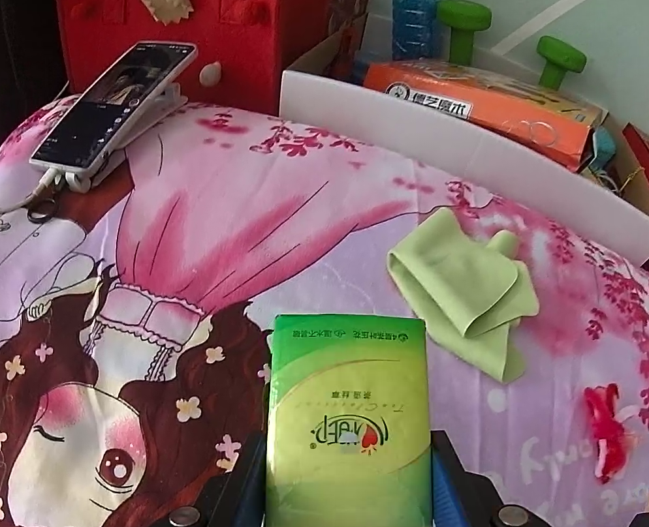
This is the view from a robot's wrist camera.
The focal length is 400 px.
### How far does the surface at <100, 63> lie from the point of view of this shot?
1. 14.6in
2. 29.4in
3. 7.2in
1

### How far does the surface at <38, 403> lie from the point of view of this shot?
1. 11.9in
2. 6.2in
2

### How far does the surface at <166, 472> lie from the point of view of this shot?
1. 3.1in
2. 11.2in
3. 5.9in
3

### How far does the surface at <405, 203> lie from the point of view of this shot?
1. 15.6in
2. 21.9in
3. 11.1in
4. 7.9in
3

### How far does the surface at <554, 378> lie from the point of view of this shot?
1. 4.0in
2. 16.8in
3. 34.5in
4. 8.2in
4

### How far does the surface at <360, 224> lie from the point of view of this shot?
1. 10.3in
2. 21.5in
1

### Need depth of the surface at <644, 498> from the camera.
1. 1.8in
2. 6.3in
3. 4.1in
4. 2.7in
2

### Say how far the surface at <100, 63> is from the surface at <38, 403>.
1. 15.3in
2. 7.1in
1

